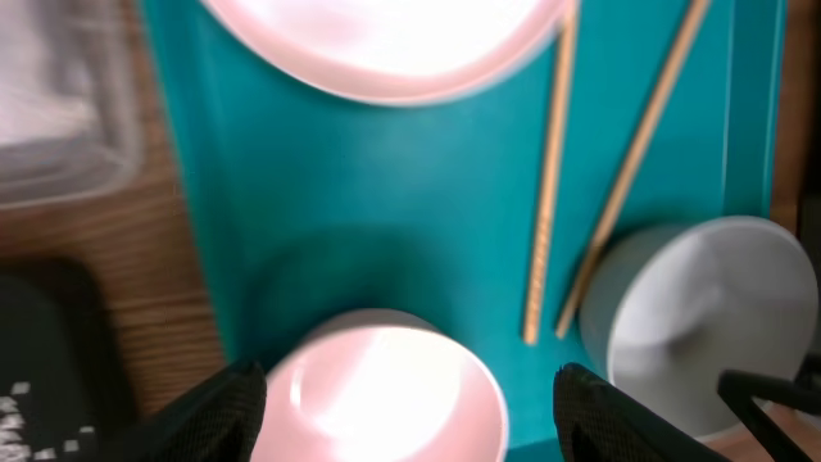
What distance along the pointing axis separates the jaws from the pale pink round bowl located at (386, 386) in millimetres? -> 98 mm.
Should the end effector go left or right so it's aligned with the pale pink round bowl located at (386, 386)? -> Left.
